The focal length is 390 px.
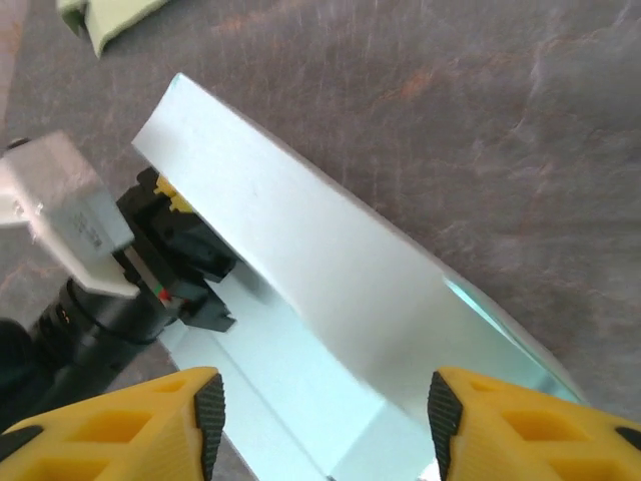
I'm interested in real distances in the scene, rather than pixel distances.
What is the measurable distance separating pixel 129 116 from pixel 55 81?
0.526 feet

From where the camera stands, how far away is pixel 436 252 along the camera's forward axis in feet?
0.69

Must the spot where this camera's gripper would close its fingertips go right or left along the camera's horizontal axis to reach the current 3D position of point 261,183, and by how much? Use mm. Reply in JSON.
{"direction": "left", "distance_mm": 23}

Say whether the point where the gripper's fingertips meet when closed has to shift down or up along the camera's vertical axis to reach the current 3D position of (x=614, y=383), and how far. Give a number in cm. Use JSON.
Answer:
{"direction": "down", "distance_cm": 2.7}

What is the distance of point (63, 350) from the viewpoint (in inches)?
8.07

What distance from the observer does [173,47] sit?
336 mm

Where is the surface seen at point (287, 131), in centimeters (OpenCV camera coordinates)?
(-2.5, -7.2, 26.6)

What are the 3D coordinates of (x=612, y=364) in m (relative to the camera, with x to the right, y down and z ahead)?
(0.124, 0.055, 0.167)

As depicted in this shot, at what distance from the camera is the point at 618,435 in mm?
61

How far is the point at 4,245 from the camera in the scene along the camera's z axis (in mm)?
474

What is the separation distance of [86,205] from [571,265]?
8.17 inches

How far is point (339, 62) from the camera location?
0.816 feet

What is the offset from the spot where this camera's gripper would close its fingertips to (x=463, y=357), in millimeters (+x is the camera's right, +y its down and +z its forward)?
(37, -3, 13)

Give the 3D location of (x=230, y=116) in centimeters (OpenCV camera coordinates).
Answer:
(-3.7, -4.7, 15.4)

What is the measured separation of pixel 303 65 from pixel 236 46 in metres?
0.07

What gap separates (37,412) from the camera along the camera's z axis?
0.667 ft

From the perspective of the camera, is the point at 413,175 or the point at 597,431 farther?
the point at 413,175

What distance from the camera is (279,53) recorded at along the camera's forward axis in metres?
0.27

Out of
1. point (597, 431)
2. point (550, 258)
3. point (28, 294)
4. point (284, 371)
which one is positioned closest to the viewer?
point (597, 431)

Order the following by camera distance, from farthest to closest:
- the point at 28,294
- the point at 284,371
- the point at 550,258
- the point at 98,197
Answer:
the point at 28,294 → the point at 284,371 → the point at 550,258 → the point at 98,197

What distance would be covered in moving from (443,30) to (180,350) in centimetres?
27.5

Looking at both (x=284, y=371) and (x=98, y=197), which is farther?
(x=284, y=371)

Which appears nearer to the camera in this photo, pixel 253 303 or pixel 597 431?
pixel 597 431

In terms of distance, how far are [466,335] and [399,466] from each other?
13.5 cm

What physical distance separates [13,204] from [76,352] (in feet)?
0.31

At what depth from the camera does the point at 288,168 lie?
0.447ft

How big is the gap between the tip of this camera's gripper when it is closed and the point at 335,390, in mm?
145
